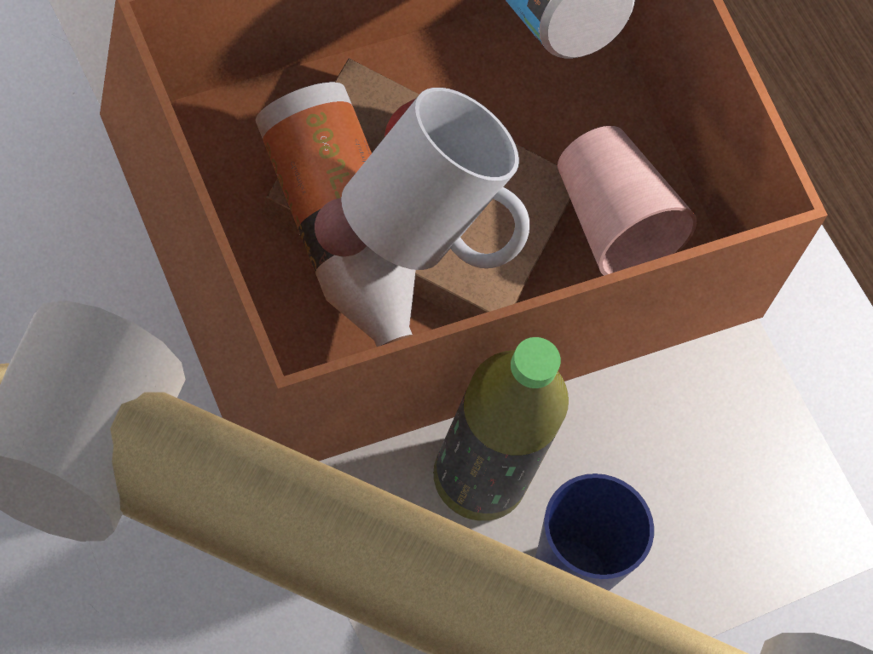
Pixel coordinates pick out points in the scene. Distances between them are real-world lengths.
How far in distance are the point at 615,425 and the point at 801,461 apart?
13.6 centimetres

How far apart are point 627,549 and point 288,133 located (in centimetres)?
37.0

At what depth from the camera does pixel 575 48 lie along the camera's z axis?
6.952ft

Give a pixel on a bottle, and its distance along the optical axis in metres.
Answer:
(502,431), 2.009 metres

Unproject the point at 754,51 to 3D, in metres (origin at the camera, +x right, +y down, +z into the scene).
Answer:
(0.324, -0.281, 3.161)

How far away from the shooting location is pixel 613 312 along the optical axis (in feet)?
6.896

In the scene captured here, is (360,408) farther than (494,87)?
No

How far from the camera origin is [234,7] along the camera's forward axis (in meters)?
2.140

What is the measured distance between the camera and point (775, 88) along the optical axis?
3.147 m

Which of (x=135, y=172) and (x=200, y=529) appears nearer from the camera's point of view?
(x=200, y=529)

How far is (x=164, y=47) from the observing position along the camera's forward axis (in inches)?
84.75

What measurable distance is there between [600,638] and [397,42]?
0.788 metres

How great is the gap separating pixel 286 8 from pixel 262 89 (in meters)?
0.095

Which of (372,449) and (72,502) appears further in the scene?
(372,449)

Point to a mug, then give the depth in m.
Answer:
(436, 184), 2.026 m

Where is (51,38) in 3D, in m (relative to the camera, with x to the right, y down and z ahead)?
(-0.278, -0.209, 2.243)

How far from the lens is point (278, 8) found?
2167 millimetres

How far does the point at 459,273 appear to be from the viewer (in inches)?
85.92

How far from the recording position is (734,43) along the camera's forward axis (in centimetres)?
213.6
